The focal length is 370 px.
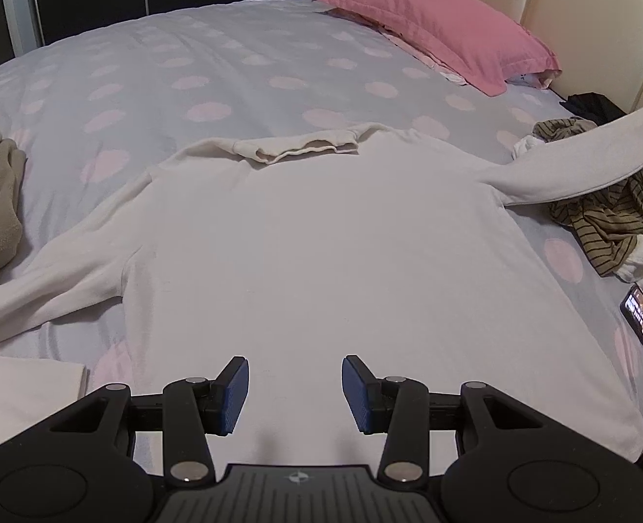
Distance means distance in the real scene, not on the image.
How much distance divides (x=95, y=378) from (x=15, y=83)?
976mm

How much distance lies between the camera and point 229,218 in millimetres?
365

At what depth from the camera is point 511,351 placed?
300 millimetres

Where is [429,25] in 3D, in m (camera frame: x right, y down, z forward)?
(0.311, -0.659, 0.840)

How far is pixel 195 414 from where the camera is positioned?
80 mm

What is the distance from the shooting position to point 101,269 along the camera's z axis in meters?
0.292

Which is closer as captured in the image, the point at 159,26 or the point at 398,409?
the point at 398,409

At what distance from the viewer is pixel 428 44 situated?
84.1cm

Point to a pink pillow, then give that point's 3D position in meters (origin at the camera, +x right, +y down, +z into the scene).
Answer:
(437, 34), at (0.324, -0.620, 0.827)

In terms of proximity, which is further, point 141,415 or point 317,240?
point 317,240

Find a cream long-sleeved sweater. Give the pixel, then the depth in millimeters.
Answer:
[305,245], 349 millimeters

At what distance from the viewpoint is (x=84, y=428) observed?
0.232 feet

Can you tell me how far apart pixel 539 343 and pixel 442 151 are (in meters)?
0.325

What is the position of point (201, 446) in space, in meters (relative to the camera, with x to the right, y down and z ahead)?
(-0.025, 0.038, 0.066)

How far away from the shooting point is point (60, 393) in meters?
0.220

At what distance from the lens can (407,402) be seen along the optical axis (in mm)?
89

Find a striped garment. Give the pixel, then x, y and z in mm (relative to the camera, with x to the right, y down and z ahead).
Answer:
(608, 225), at (412, -57, 403)

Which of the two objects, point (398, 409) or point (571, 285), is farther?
point (571, 285)

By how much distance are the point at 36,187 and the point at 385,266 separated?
1.476 feet

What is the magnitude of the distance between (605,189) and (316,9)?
48.45 inches
